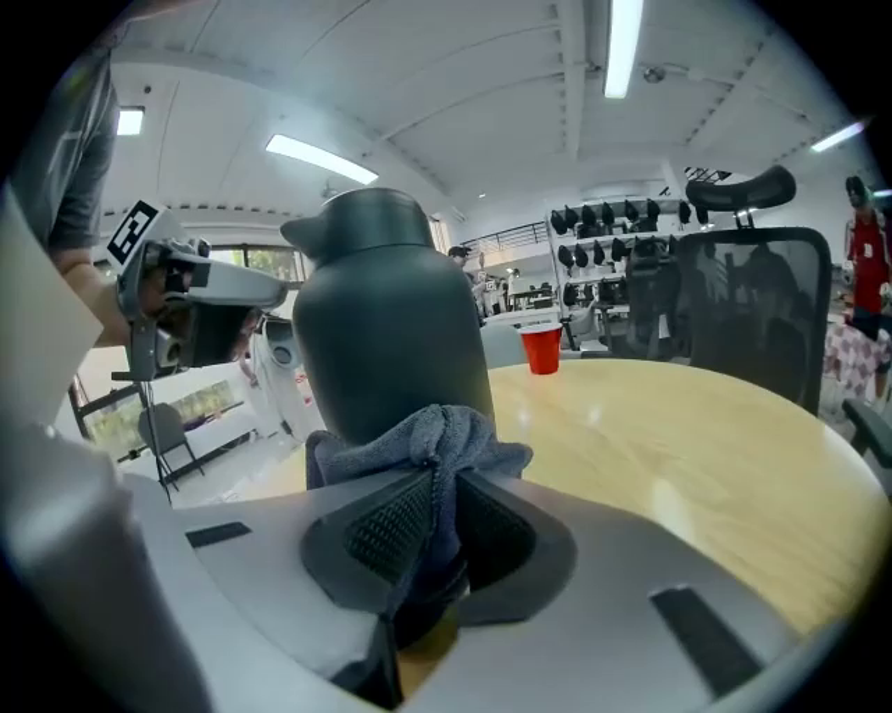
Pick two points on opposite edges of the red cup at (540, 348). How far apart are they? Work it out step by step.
Physical size ≈ 5.6 cm
Edges: (524, 348), (559, 348)
Apparent size = 559 − 524 = 35 px
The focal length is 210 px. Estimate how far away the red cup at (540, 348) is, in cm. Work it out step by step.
Distance = focal length × physical size / apparent size = 210 × 5.6 / 35 = 33.6 cm
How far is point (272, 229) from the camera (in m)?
2.31
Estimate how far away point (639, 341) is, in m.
1.15
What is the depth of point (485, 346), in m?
0.73
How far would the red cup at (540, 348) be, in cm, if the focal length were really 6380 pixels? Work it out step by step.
Distance = focal length × physical size / apparent size = 6380 × 5.6 / 35 = 1020.8 cm
